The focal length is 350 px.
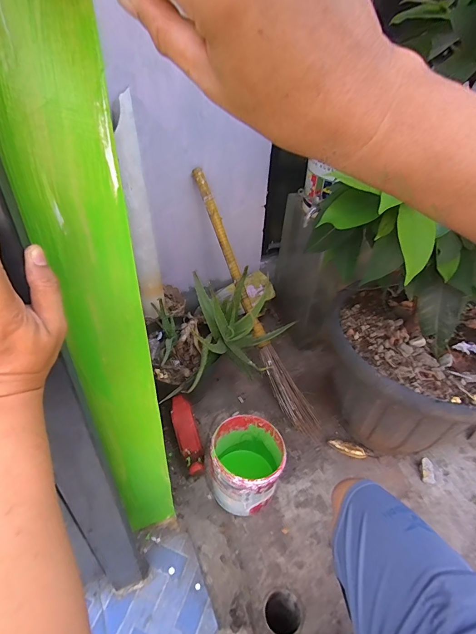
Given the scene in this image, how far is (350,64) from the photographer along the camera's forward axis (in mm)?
150

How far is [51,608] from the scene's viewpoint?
20.5 cm

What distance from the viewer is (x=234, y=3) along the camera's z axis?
12.7 cm

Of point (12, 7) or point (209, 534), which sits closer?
point (12, 7)

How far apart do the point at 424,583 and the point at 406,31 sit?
1.122 m

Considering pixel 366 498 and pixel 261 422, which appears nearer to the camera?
pixel 366 498

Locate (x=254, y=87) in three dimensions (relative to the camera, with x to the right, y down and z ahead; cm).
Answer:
(0.7, -9.9, 15.0)

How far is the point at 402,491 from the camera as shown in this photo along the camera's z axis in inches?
37.89

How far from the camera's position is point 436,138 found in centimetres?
16.4

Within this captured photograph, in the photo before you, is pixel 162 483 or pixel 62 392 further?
pixel 162 483

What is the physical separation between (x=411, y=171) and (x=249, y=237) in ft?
3.835

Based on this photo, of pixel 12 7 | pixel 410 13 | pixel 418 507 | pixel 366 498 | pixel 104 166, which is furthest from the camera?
pixel 418 507

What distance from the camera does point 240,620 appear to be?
0.732 meters

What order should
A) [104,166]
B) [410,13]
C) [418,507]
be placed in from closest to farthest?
[104,166]
[410,13]
[418,507]

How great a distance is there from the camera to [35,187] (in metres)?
0.320

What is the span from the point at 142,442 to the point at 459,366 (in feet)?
2.455

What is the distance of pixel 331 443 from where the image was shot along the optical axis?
1.038 meters

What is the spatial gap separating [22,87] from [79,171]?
7.1cm

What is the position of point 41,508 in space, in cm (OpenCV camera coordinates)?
(-13.6, 13.3, 24.1)

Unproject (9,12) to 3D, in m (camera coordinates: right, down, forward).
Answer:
(-0.164, -0.219, 0.249)

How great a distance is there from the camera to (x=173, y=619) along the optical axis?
2.257 ft

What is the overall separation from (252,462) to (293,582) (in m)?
0.280

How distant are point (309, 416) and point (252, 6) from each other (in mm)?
1076
